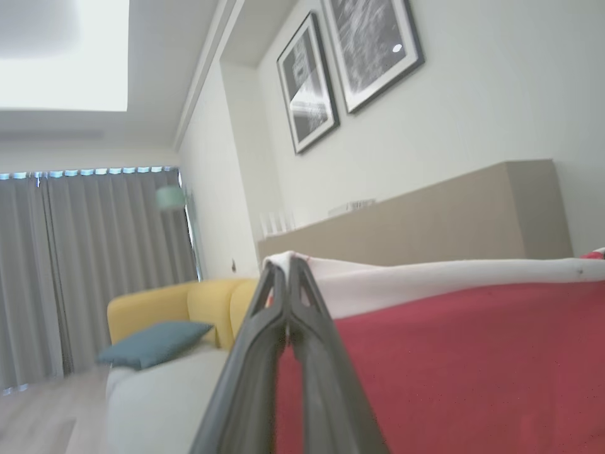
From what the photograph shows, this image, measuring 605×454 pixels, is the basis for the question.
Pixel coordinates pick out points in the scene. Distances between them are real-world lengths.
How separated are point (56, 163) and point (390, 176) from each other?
11.679 ft

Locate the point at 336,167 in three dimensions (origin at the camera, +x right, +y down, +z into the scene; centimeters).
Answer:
(17.7, -31.0, 163.2)

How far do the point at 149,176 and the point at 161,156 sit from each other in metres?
0.300

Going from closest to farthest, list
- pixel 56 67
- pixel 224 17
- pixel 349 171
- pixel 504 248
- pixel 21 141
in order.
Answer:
1. pixel 504 248
2. pixel 349 171
3. pixel 224 17
4. pixel 56 67
5. pixel 21 141

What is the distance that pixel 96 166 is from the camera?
335.0 centimetres

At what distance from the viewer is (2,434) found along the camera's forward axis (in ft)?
5.407

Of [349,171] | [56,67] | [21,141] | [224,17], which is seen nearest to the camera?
[349,171]

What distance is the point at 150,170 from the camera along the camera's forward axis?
3670mm

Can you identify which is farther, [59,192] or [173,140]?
[173,140]

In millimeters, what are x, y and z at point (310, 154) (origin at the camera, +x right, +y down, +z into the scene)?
(44, -422, 1822)

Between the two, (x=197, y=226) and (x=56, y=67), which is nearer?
(x=56, y=67)

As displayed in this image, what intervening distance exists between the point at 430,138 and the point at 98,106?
2908mm

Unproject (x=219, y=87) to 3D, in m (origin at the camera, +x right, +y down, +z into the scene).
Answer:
(-0.595, -1.003, 2.206)

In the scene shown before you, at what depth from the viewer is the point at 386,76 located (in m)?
1.260

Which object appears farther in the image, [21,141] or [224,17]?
[21,141]

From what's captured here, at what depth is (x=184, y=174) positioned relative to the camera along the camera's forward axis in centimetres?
358.2

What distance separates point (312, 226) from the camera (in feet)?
4.662

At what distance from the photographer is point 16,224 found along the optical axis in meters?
2.876

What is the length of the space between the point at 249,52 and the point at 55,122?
212.0 centimetres

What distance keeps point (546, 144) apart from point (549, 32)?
0.284 m

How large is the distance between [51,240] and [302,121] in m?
2.979

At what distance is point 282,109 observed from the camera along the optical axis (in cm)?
204.5

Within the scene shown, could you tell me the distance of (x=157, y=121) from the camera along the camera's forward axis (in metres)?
3.235
